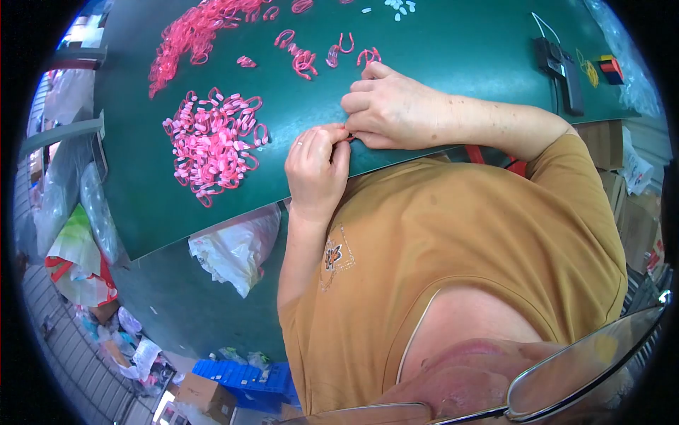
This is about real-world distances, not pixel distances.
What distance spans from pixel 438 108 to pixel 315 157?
14.7 centimetres

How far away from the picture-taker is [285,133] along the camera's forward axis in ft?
0.991

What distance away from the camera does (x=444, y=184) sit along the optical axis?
9.04 inches

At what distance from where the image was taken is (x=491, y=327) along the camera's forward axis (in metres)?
0.122

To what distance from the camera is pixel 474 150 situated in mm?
839

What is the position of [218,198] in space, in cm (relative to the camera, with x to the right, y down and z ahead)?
(-23.1, -2.9, 33.7)

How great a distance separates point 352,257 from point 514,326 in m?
0.183

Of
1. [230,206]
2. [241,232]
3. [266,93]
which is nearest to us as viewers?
[266,93]

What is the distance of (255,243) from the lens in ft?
2.717

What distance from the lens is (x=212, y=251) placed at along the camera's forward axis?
26.83 inches

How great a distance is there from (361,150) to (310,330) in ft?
0.831

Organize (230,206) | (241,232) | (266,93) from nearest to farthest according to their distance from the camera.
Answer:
1. (266,93)
2. (230,206)
3. (241,232)

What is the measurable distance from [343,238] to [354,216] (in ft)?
0.109

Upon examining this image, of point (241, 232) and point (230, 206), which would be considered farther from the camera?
point (241, 232)

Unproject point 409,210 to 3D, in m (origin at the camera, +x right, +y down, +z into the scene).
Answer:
(0.069, -0.005, 0.238)

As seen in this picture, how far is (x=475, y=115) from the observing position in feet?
0.630

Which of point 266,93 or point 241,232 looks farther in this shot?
point 241,232

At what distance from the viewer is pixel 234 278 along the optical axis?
0.702m

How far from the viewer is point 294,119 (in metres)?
0.295

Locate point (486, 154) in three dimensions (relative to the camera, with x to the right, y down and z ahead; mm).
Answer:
(618, -268, 800)

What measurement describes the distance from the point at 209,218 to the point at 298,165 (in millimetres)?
237

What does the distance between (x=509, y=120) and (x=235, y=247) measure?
88.8cm
